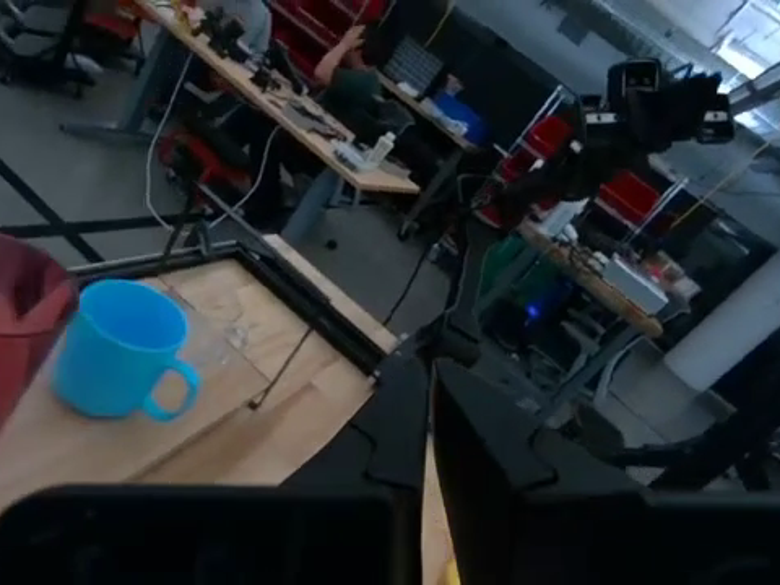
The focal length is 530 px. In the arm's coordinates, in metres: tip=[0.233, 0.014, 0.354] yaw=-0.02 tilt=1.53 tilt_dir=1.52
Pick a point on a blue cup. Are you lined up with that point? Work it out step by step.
Blue cup: at (148, 335)
Spot straight below the gripper: below the picture
Gap right in the picture ≈ -0.082 m
Gap up in the picture ≈ 0.325 m
Picture right, in the arm's axes = (cos(yaw), sin(yaw)) = (cos(-0.02), sin(-0.02)) = (1.000, -0.020)
Picture up, in the arm's axes = (-sin(yaw), cos(yaw)) = (0.020, 1.000)
Move = gap right * picture right + gap up * picture up = -0.082 * (1.000, -0.020) + 0.325 * (0.020, 1.000) = (-0.075, 0.327) m
Target = tip + move = (0.233, 0.014) + (-0.075, 0.327) = (0.158, 0.341) m
Length of the move = sqrt((-0.075)^2 + 0.327^2) = 0.335 m
Lined up (within 0.02 m)? 0.335 >= 0.02, so no
